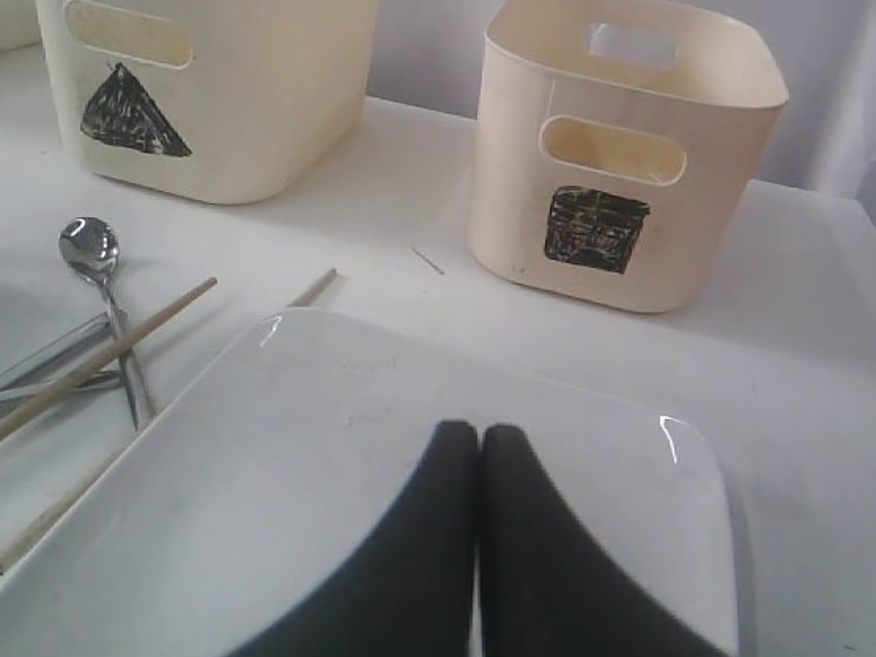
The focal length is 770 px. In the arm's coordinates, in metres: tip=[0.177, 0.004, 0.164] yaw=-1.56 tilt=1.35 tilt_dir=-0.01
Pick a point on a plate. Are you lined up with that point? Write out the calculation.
Plate: at (295, 445)
Where the gripper would land if it went straight down: below the picture
Offset right in the picture ≈ -0.061 m
Offset up in the picture ≈ 0.164 m
Picture right, in the arm's axes = (cos(yaw), sin(yaw)) = (cos(-1.56), sin(-1.56)) = (0.011, -1.000)
Picture up, in the arm's axes = (-sin(yaw), cos(yaw)) = (1.000, 0.011)
Move = offset right × picture right + offset up × picture up = -0.061 × (0.011, -1.000) + 0.164 × (1.000, 0.011) = (0.163, 0.063) m
Target = tip + move = (0.177, 0.004) + (0.163, 0.063) = (0.340, 0.067) m
Length of the move = √(0.163² + 0.063²) = 0.175 m
Lined up (within 0.02 m)? 0.175 ≥ 0.02, so no
